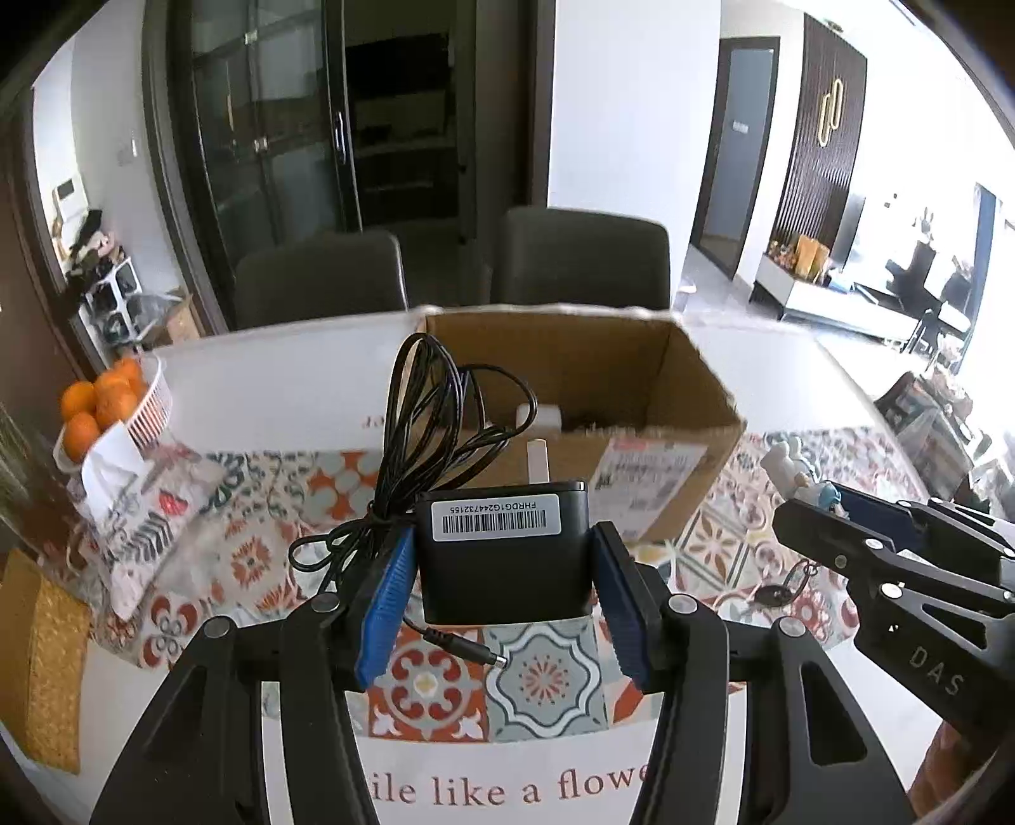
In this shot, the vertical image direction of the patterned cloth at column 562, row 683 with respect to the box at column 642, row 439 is down.
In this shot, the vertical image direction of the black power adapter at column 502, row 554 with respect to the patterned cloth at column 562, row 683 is up.
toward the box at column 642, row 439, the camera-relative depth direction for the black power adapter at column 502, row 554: farther
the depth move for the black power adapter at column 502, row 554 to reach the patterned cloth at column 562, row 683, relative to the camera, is farther
